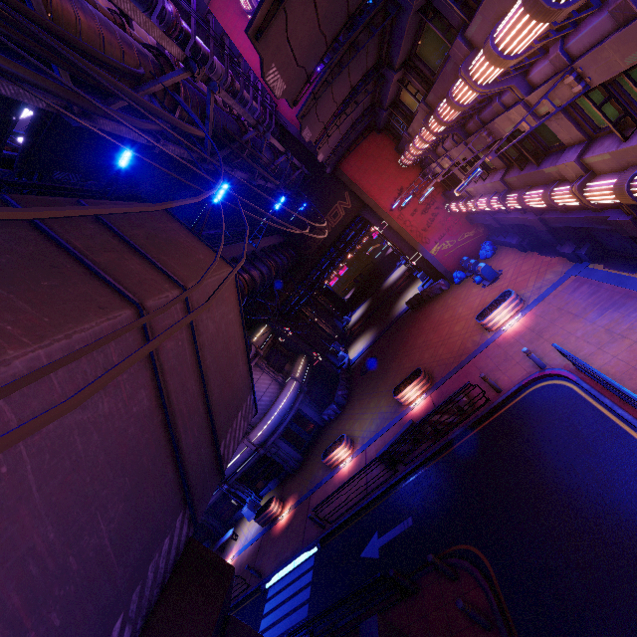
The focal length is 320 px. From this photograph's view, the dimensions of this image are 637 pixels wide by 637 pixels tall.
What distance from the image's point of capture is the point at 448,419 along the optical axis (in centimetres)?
1398

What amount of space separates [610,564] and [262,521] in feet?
65.6

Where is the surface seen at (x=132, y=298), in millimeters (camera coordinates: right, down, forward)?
(-3042, -334, 5219)

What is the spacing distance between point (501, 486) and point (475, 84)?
12158mm

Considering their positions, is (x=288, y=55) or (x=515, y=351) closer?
(x=288, y=55)

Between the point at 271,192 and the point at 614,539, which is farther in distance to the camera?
the point at 271,192

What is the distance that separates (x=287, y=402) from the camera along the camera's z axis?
79.1 feet

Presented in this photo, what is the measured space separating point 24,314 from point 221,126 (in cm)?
886

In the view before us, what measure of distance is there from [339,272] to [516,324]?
210 feet

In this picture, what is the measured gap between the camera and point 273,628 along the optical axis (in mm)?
14594

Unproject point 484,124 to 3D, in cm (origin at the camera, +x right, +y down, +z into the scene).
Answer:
(618, -722, 1188)

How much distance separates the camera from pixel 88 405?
4.21m

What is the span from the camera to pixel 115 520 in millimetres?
4598

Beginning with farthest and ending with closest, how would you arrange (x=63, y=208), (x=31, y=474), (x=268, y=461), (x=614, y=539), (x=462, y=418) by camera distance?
(x=268, y=461) > (x=462, y=418) > (x=614, y=539) > (x=31, y=474) > (x=63, y=208)

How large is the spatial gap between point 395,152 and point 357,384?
1792 centimetres

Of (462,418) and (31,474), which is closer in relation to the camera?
(31,474)

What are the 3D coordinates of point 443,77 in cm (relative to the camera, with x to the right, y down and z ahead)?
(424, -819, 1080)

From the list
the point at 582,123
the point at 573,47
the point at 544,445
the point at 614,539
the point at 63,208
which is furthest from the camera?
the point at 544,445

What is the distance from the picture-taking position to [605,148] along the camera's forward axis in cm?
817

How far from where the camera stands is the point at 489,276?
19.9 m

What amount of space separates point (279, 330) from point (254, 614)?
64.9 feet

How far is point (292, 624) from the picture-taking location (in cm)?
1380

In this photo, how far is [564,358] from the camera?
1164 centimetres
